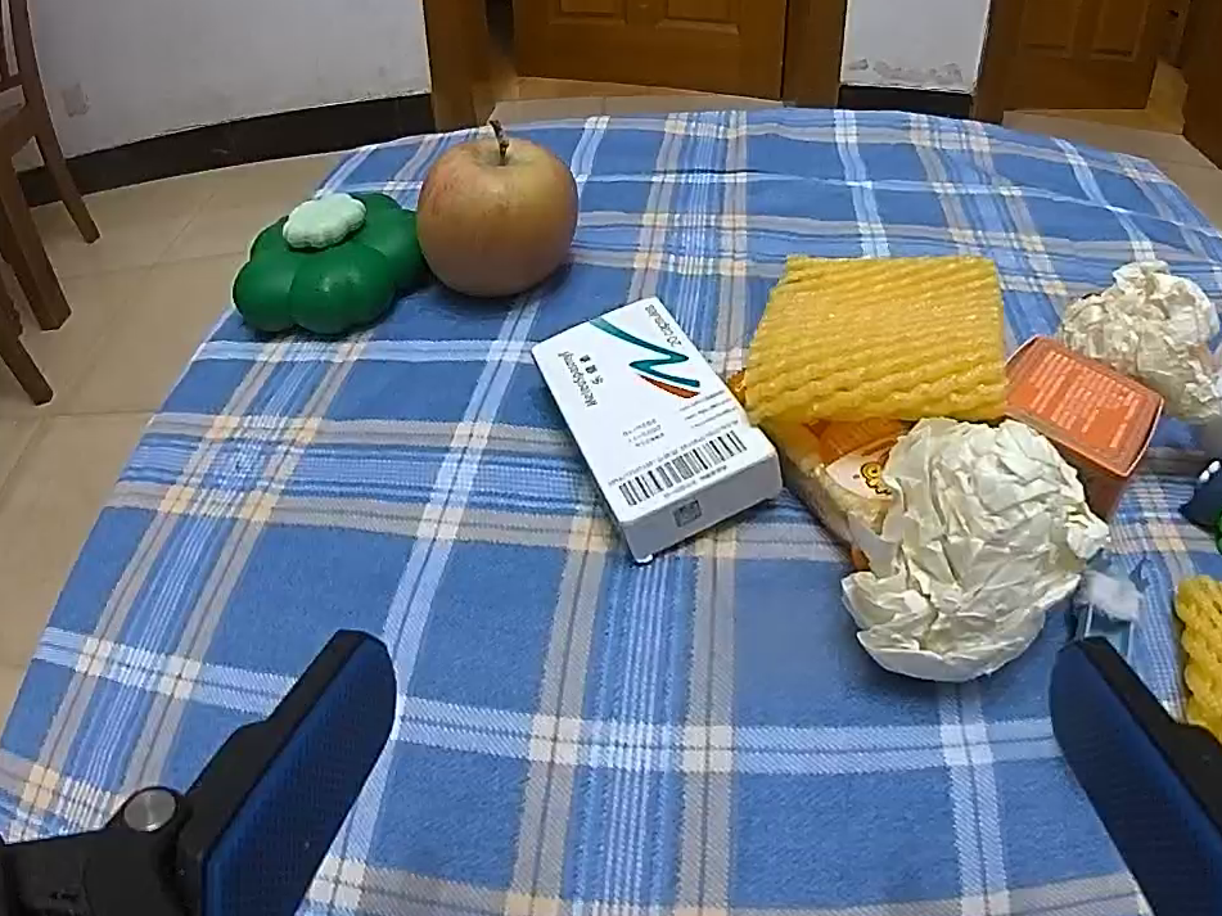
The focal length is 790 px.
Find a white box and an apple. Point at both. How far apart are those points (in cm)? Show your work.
White box: at (657, 428), depth ~ 23.5 cm
Apple: at (496, 213), depth ~ 28.9 cm
Difference across the image ~ 10.6 cm
Depth difference = 28.9 - 23.5 = 5.4 cm
Distance = sqrt(difference across the image**2 + depth difference**2) = sqrt(10.6**2 + 5.4**2) = 11.9 cm
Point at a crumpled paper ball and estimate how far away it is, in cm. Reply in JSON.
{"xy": [975, 547], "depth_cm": 17.5}
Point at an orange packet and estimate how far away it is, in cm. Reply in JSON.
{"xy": [841, 470], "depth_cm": 22.6}
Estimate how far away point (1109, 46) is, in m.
2.09
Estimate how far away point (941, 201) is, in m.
0.40
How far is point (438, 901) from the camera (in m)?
0.15
